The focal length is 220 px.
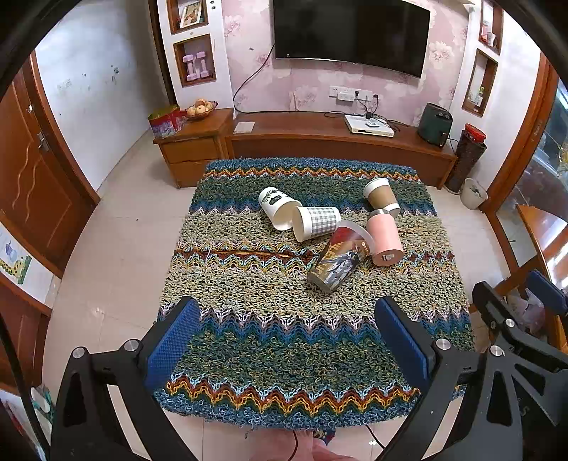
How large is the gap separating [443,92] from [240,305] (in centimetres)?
203.0

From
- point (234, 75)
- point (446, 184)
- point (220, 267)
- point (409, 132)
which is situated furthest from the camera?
point (446, 184)

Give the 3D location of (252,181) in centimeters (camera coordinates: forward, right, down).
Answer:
(56.4, -8.6, -14.9)

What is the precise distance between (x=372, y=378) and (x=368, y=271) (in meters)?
0.21

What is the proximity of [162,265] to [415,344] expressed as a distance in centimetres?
135.0

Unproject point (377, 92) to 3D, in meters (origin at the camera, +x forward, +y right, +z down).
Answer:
(1.284, 0.705, -1.097)

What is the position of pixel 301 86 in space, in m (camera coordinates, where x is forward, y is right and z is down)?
(1.324, 0.119, -1.102)

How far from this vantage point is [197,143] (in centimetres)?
121.0

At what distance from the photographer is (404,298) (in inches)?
14.46

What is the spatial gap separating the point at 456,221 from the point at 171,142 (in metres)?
2.14

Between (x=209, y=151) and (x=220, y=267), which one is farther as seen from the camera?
(x=209, y=151)

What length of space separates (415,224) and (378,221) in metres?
0.15

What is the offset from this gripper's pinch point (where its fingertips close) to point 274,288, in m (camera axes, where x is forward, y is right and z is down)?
(0.263, -0.018, 0.060)

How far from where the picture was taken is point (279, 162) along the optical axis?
607 mm

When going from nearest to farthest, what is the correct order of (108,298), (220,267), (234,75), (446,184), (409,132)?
1. (220,267)
2. (108,298)
3. (234,75)
4. (409,132)
5. (446,184)

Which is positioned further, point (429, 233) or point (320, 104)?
point (320, 104)

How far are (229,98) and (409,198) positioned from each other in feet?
4.64

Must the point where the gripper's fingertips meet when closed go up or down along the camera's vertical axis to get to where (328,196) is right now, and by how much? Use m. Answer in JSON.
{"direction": "up", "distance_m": 0.133}

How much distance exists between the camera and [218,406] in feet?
0.88

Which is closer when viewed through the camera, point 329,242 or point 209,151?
point 329,242

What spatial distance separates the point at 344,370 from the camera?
11.90 inches

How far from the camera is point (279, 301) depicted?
0.38 metres

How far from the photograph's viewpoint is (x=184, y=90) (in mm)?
1217

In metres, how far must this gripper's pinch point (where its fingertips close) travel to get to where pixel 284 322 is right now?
0.25

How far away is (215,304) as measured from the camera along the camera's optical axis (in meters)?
0.38

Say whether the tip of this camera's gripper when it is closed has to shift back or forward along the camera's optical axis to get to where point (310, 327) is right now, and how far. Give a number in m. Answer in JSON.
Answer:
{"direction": "forward", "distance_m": 0.220}

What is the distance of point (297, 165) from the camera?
599 mm
